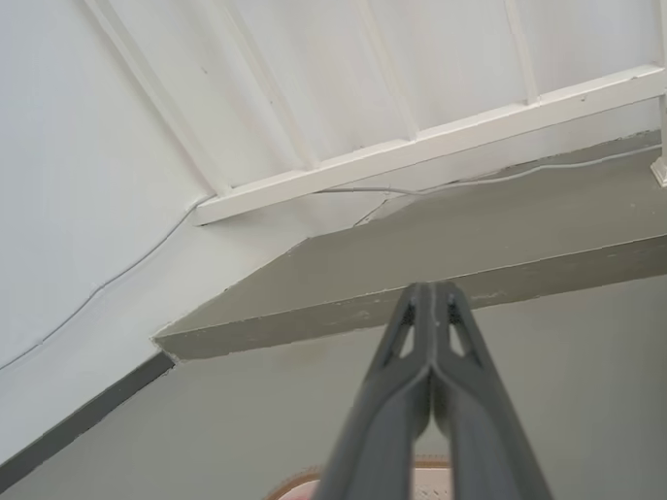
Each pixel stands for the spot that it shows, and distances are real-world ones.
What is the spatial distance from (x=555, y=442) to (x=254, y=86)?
2.583 feet

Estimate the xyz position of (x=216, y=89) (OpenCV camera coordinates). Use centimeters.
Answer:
(-21.0, -29.3, 91.6)

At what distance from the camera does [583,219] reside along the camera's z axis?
2.238ft

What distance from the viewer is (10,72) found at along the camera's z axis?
78.6 centimetres

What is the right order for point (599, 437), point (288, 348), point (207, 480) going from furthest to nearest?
1. point (288, 348)
2. point (207, 480)
3. point (599, 437)

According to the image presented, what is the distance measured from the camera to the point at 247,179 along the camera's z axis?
38.05 inches

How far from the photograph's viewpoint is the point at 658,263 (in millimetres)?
603

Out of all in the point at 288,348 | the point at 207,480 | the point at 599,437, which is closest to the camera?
the point at 599,437

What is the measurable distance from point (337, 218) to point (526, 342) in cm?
55.2

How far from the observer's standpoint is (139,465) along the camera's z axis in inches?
32.57

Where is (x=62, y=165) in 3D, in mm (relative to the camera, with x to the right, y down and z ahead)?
(-436, -137, 850)

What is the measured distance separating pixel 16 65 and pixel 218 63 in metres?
0.300

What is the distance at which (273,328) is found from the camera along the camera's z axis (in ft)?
2.958

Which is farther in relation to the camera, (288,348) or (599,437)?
(288,348)

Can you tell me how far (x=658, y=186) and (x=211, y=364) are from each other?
859 millimetres

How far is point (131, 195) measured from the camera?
0.907 meters

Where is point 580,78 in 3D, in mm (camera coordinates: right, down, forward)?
(466, -328, 838)

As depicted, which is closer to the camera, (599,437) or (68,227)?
(599,437)

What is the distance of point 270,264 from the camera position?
1044 millimetres

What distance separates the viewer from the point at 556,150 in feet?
2.881

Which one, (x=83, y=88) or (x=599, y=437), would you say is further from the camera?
(x=83, y=88)

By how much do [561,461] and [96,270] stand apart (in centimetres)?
82.0

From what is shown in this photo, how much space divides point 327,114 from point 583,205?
0.560 m
